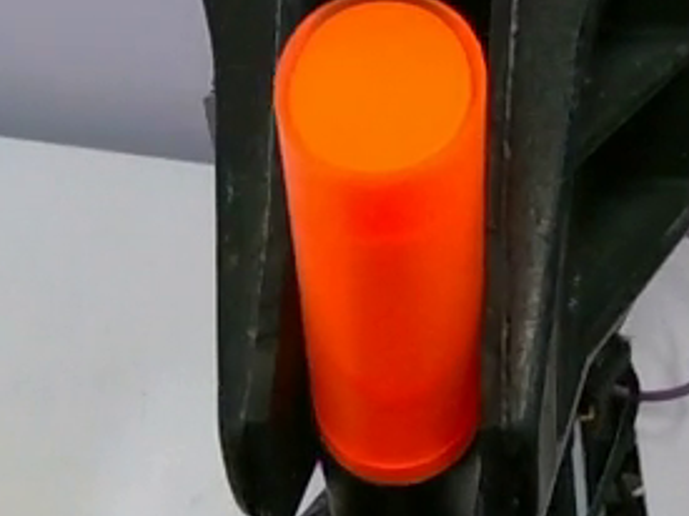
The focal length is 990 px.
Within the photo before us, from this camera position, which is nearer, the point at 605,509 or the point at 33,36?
the point at 605,509

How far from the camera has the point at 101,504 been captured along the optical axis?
1.731 ft

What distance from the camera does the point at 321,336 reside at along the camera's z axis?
0.08 meters

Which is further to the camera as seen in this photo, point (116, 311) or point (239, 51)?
point (116, 311)

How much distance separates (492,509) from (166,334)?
55.2cm

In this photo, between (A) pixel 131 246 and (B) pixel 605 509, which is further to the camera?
(A) pixel 131 246

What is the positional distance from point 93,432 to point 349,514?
494 mm

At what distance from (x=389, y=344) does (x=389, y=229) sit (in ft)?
0.04

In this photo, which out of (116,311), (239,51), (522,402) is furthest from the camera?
(116,311)

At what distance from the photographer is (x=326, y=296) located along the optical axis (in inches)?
3.11

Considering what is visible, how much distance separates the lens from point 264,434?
0.302 feet

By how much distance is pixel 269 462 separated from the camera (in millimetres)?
93

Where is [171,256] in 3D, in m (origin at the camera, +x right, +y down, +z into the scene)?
(-0.115, 0.001, 0.685)

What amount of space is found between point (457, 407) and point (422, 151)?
27 millimetres

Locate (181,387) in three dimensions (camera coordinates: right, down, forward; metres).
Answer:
(-0.096, 0.078, 0.596)

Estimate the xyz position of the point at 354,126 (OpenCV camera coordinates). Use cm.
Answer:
(0.1, -0.9, 7.2)

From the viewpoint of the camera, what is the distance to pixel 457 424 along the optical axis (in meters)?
0.09

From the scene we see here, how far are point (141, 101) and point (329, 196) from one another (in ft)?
2.41

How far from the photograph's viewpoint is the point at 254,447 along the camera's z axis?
92 mm

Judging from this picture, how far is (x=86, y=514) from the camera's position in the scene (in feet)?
1.71

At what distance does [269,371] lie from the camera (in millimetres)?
93

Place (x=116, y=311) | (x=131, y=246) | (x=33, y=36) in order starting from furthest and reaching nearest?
1. (x=33, y=36)
2. (x=131, y=246)
3. (x=116, y=311)

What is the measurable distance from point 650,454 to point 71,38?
0.50 meters
